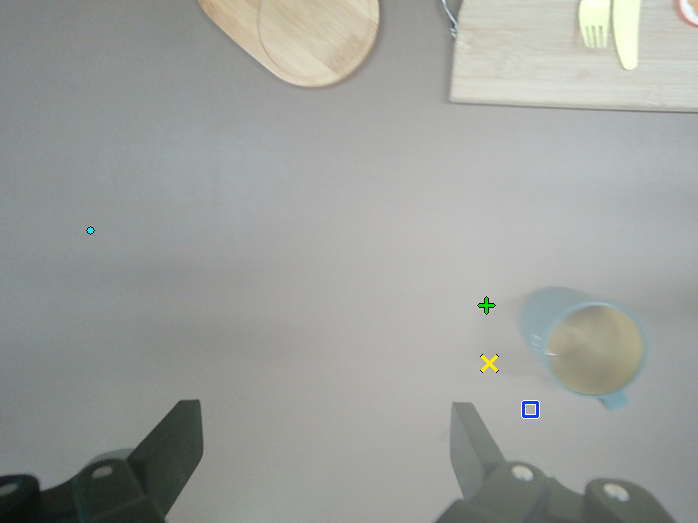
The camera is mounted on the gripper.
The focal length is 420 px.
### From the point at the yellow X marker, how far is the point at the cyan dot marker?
~19.3 inches

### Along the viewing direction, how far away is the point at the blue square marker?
~17.9 inches

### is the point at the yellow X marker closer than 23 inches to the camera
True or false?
True

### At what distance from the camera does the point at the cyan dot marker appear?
~19.9 inches

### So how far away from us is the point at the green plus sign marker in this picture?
~17.7 inches

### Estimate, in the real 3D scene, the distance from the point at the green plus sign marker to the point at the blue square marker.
~4.9 inches

